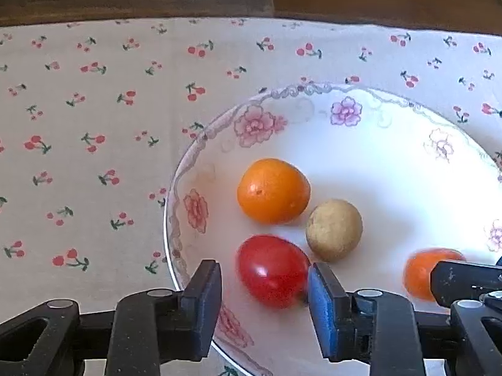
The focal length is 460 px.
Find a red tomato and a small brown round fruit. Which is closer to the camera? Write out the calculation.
Red tomato: pixel (270, 266), depth ≈ 19.7 cm
Small brown round fruit: pixel (335, 227), depth ≈ 21.9 cm
Depths: 19.7 < 21.9
Answer: red tomato
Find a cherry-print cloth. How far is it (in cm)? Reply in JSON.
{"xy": [8, 171], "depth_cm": 24.8}
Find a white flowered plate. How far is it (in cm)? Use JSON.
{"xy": [423, 185], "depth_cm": 26.2}
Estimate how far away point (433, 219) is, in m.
0.251
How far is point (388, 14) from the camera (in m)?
0.864
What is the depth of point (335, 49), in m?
0.349
